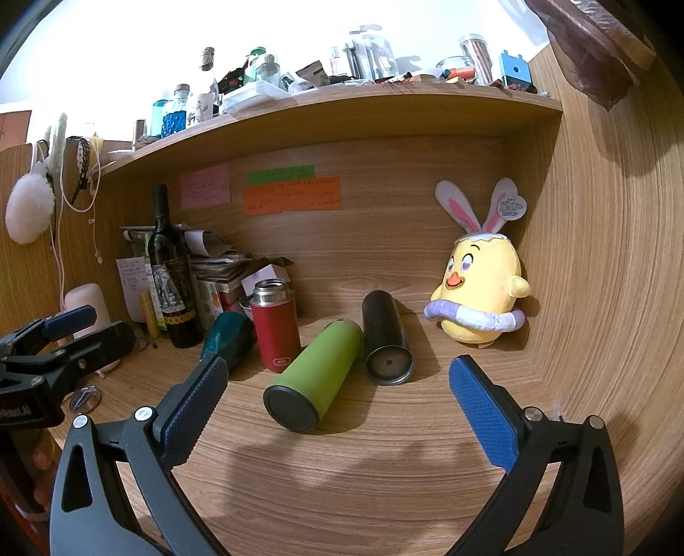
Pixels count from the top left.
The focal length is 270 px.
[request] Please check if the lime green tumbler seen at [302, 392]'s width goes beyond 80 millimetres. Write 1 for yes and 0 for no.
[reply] 0
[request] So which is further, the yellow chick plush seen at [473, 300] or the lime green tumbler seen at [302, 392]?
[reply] the yellow chick plush
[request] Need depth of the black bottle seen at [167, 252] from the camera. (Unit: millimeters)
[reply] approximately 381 millimetres
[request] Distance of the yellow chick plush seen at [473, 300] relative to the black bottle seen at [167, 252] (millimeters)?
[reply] approximately 491 millimetres
